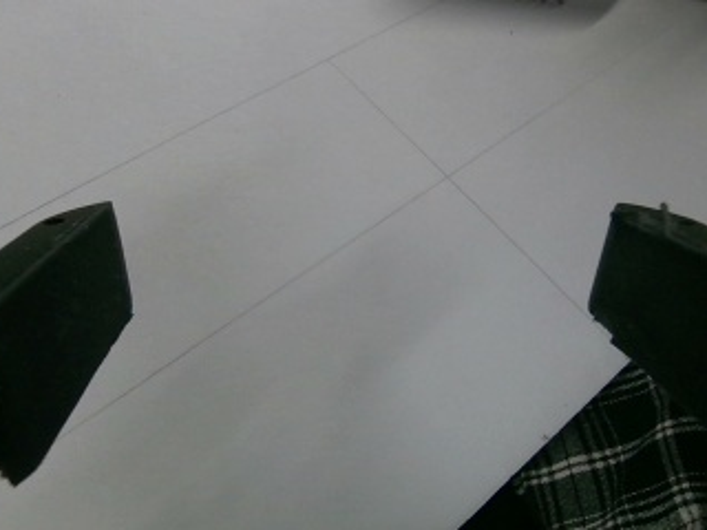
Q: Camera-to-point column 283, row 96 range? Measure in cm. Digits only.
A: 23.9
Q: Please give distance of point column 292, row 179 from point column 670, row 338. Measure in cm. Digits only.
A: 16.9
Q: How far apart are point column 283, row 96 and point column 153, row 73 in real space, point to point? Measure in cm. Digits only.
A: 6.8
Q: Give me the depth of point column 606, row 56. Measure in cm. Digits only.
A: 27.0
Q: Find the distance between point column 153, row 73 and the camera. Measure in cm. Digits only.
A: 23.9
